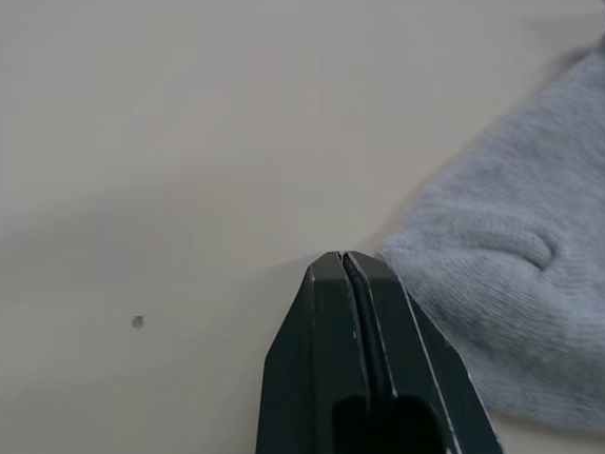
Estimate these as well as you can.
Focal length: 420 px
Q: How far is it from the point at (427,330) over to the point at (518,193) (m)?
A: Around 0.056 meters.
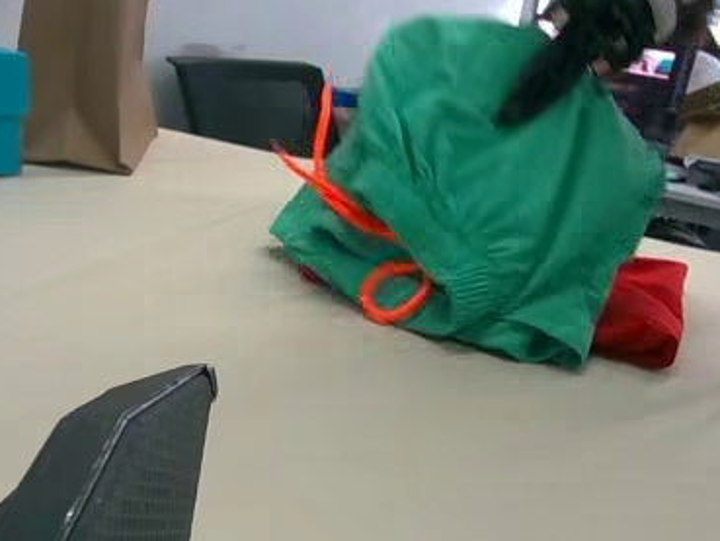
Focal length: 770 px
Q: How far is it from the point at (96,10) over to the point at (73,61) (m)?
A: Around 0.047 meters.
